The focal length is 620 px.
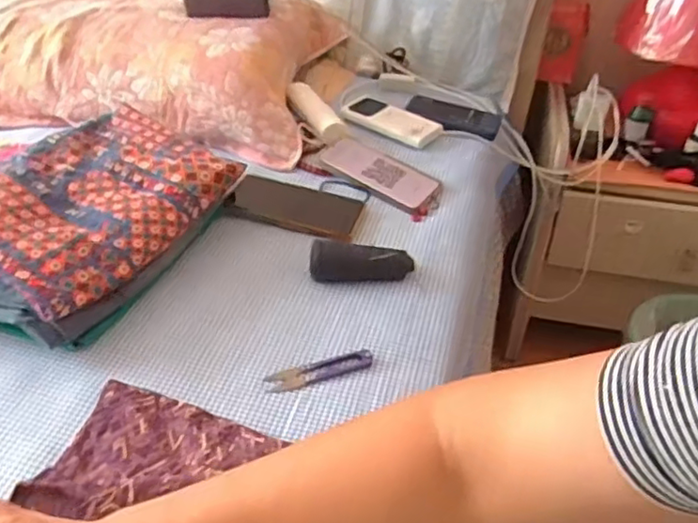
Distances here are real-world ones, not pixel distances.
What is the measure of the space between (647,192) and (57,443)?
93.3cm

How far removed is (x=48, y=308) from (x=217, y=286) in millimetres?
178

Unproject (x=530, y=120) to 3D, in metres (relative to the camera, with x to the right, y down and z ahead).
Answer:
(0.332, -0.260, 1.173)

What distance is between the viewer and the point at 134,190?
2.157ft

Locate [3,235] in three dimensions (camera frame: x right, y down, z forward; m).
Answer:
(-0.320, -0.024, 0.563)

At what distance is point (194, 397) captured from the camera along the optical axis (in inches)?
21.08

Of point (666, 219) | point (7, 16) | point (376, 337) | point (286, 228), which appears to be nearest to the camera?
point (376, 337)

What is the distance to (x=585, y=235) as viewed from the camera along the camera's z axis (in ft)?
3.533

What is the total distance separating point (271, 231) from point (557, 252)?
58.7 centimetres

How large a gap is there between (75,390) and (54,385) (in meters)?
0.021

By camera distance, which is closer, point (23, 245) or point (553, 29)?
point (23, 245)

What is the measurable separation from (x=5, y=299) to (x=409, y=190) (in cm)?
47.8

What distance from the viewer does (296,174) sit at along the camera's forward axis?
0.838 metres

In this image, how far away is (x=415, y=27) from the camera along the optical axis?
106.6 cm

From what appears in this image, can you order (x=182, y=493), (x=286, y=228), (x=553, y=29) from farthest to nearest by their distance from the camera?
(x=553, y=29)
(x=286, y=228)
(x=182, y=493)

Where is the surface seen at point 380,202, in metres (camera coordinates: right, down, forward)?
(0.038, -0.074, 0.792)

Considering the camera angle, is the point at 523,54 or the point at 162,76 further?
the point at 523,54

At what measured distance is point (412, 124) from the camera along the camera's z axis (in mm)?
919

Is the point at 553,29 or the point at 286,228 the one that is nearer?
the point at 286,228

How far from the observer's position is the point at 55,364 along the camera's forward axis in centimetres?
55.1

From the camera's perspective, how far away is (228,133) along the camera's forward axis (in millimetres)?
855

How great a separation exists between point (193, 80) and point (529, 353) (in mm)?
823

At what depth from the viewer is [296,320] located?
0.624 metres
